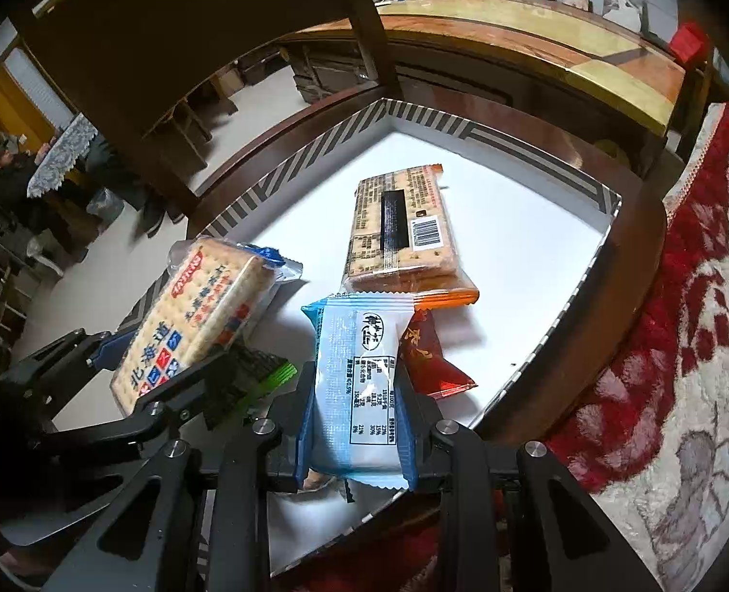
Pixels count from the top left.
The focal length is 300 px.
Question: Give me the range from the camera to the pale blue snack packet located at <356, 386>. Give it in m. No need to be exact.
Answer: Close to 0.10 m.

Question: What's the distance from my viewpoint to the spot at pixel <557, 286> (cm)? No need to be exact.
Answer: Maybe 15 cm.

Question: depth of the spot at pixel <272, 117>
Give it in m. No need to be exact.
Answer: Estimated at 1.31 m.

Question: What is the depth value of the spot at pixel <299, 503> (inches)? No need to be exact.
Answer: Around 5 in.

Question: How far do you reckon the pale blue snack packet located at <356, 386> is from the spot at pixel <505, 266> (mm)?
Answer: Close to 121 mm.

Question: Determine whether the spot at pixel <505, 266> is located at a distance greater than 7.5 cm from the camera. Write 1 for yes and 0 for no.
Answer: 1

